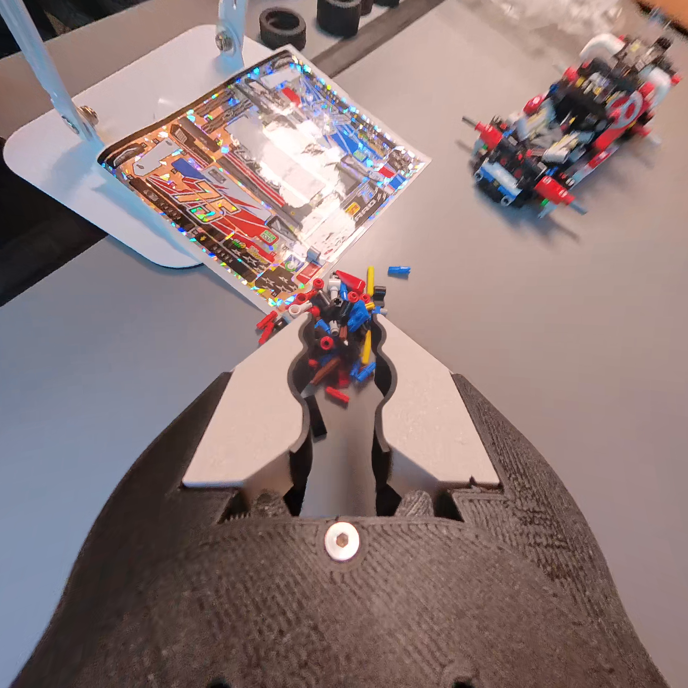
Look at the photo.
1. How far does the point at column 193, row 242 sit from the point at column 68, row 513? (Unit: cm) Return JSON.
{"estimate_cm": 16.2}
2. Okay, the point at column 453, row 624 versus the point at column 68, row 513: which one's closer to the camera? Return JSON.
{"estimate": "point at column 453, row 624"}
3. I wonder if the point at column 193, row 242 is further away from the camera than the point at column 509, row 165. Return JSON.
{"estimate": false}
4. depth of the point at column 645, row 37
(Unit: cm) Return JSON.
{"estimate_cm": 38.1}
5. Give me the depth of the point at column 438, row 300. (Unit: cm) Return JSON.
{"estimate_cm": 21.3}
